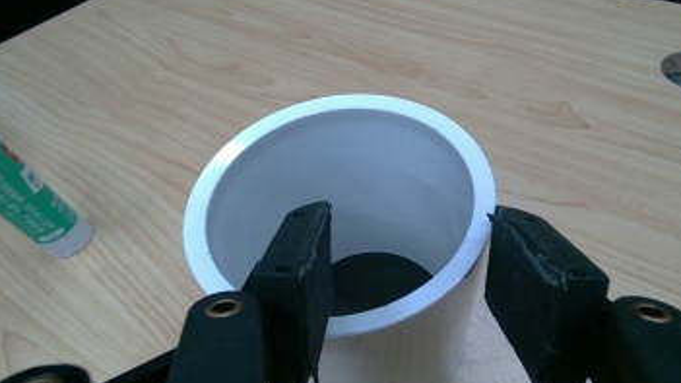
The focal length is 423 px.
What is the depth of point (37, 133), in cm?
31.2
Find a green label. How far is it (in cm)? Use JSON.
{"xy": [24, 191], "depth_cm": 20.3}
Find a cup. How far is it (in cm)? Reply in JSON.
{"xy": [354, 167], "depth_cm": 16.7}
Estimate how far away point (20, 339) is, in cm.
20.8
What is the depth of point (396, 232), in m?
0.187
